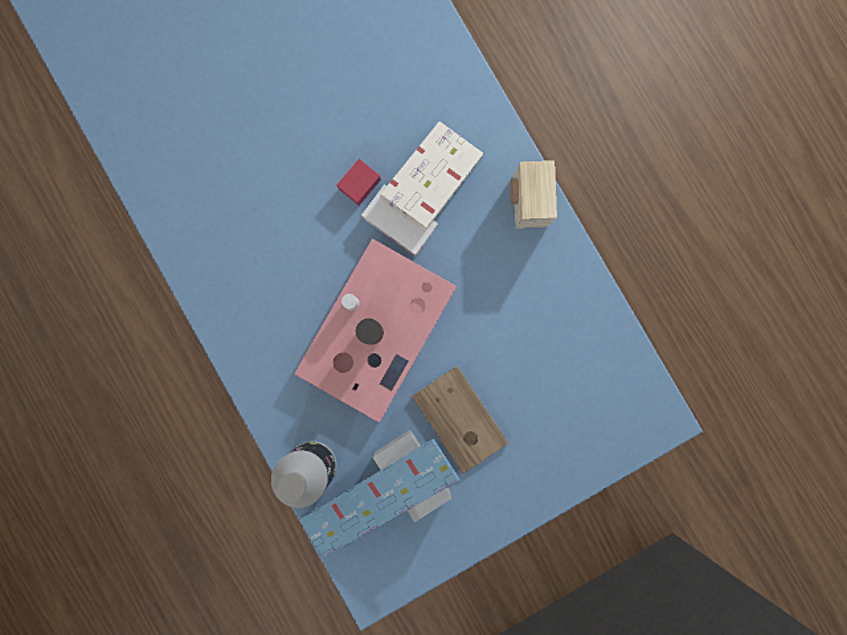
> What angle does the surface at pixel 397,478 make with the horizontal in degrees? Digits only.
22
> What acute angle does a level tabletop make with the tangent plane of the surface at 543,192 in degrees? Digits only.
0
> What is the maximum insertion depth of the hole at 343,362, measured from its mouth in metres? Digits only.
0.021
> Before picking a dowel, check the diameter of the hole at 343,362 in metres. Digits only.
0.027
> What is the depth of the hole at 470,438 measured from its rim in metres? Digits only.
0.008
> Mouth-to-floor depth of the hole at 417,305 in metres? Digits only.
0.004
